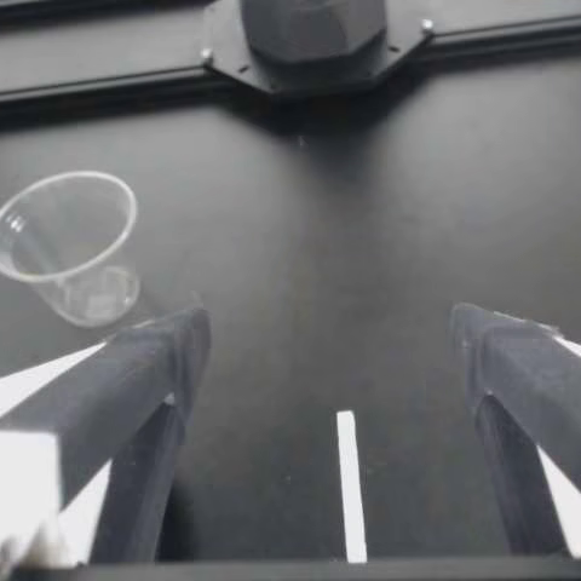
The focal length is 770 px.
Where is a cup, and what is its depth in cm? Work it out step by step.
Pixel: (56, 239)
Edges: (58, 174), (65, 317)
Apparent size = √((65 - 58)² + (317 - 174)²) = 143 px
Real size ≈ 9.2 cm
Depth = focal length · real size / apparent size = 770 · 9.2 / 143 = 49.5 cm
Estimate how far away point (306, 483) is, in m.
0.415
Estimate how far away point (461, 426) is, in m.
0.429
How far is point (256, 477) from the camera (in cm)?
42.1
